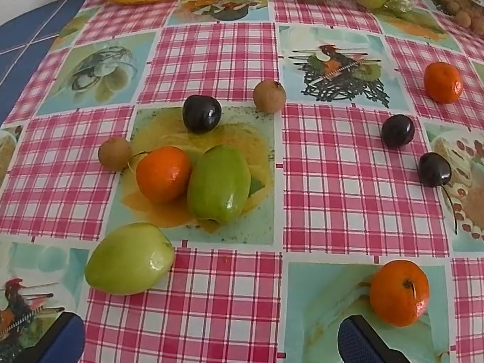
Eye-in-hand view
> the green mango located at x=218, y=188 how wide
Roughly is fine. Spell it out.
four centimetres
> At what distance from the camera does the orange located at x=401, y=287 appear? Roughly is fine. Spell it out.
fourteen centimetres
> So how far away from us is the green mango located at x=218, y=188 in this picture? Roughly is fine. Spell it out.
seventeen centimetres
